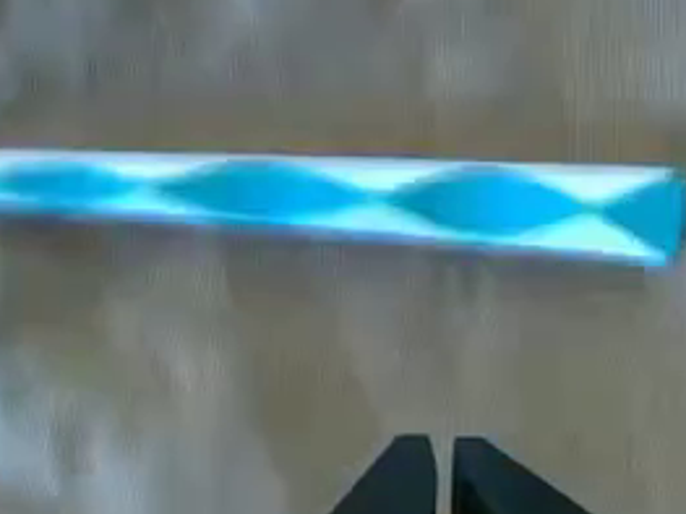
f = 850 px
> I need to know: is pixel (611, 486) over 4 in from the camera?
yes
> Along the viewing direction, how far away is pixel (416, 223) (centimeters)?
Pixel (416, 223) sits about 13.0 cm away.
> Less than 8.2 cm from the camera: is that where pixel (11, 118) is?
no
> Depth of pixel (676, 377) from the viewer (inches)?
Looks like 5.8 in.
